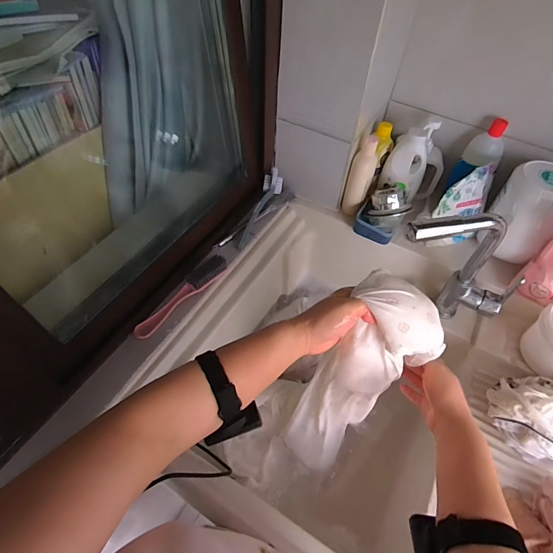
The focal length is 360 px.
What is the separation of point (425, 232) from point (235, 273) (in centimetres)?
35.8

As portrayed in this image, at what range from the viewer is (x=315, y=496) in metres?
0.624

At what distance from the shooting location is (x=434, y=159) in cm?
75.6

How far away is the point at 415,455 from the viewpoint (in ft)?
2.161

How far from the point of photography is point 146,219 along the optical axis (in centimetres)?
82.9

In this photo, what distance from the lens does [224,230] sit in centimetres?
71.0

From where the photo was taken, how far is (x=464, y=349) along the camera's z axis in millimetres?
651

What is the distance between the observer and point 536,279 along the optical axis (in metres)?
0.610

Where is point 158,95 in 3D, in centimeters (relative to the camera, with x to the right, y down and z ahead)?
(-21.0, -32.3, 63.5)

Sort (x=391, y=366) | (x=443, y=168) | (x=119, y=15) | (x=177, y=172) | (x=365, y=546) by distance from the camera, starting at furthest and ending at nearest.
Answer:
(x=177, y=172)
(x=443, y=168)
(x=365, y=546)
(x=119, y=15)
(x=391, y=366)

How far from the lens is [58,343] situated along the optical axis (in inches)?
18.98

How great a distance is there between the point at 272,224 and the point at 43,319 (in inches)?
19.22

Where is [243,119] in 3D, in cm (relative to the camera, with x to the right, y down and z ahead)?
(-6.1, -28.9, 65.2)

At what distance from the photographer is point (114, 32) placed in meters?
0.544

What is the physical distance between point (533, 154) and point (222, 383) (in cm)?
70.0

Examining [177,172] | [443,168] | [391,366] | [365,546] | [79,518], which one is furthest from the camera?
[177,172]

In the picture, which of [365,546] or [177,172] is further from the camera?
[177,172]

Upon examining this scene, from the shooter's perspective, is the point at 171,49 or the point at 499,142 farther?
the point at 499,142

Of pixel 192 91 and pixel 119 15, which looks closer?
pixel 119 15

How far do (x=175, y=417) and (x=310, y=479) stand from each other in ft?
1.307

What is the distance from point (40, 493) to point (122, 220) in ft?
1.950

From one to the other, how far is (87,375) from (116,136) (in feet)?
1.369

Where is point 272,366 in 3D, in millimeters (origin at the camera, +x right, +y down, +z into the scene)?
(-5, 104, 412)
